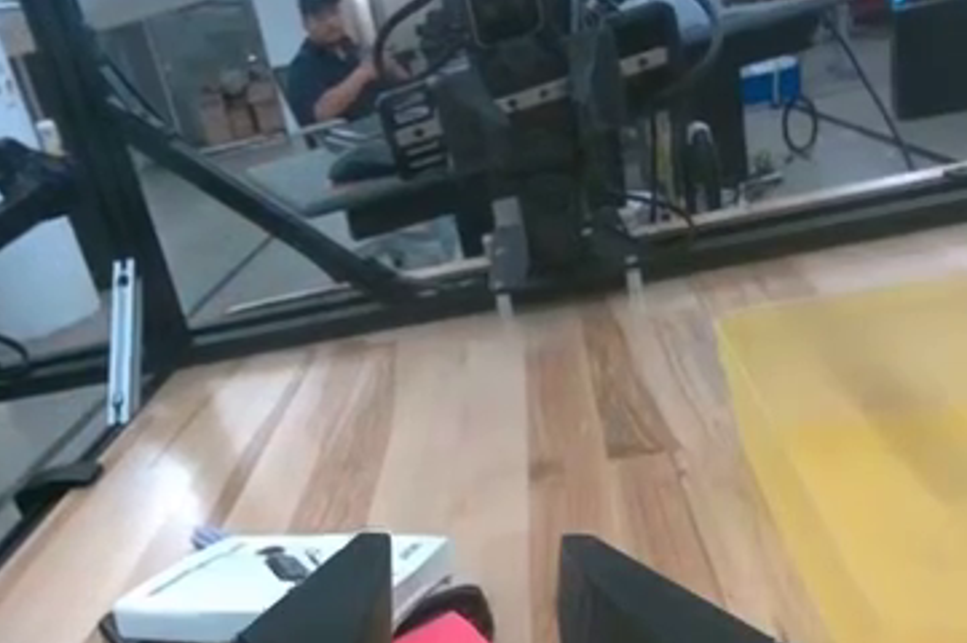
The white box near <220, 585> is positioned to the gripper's left.
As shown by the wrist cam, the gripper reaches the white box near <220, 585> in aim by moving down.
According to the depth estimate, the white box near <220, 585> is 35.8 centimeters from the camera.
